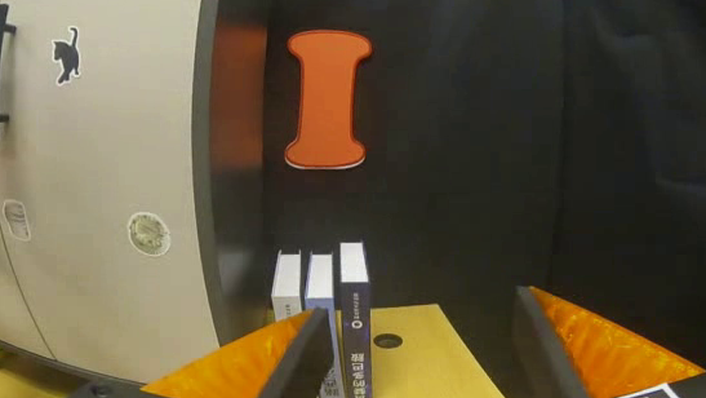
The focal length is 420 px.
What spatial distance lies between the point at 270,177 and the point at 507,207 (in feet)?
1.753

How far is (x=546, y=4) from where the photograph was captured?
2.592 ft

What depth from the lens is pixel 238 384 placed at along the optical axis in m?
0.102

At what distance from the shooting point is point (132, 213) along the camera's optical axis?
0.346 meters

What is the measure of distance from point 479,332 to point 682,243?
1.817ft

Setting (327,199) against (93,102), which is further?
(327,199)

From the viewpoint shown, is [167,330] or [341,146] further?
[341,146]

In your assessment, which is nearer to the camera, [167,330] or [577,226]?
[167,330]

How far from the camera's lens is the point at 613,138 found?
76.4 cm

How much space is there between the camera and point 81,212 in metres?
0.342

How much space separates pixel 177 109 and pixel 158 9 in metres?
0.103

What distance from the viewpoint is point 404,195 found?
874mm

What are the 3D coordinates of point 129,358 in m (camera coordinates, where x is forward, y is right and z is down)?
(0.396, -0.263, 0.221)

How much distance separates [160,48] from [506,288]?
0.935m

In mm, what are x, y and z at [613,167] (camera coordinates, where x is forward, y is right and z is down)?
(773, 573, -59)

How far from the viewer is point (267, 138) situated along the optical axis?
81.7cm

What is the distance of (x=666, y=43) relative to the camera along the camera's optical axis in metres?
0.605

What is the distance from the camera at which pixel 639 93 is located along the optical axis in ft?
2.258

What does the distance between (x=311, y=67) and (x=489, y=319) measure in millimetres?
804

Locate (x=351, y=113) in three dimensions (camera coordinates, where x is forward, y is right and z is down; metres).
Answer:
(0.815, -0.004, -0.197)

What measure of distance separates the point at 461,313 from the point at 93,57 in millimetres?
944

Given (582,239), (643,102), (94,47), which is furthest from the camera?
(582,239)

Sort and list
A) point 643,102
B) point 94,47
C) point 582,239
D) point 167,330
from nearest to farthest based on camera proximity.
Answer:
point 94,47 < point 167,330 < point 643,102 < point 582,239
